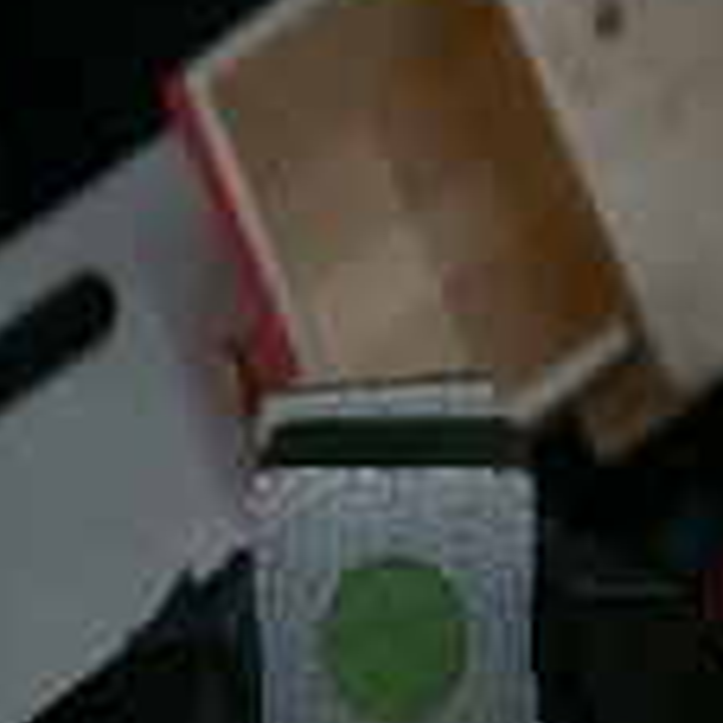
Along the optical axis, pixel column 163, row 380 is offset behind pixel column 463, row 431 by 228 mm.
From where the picture was taken, pixel column 28, row 681 is about 348 mm away.
Comparing pixel column 675, row 284 with pixel column 374, row 233, the nearer to the camera is pixel column 675, row 284.
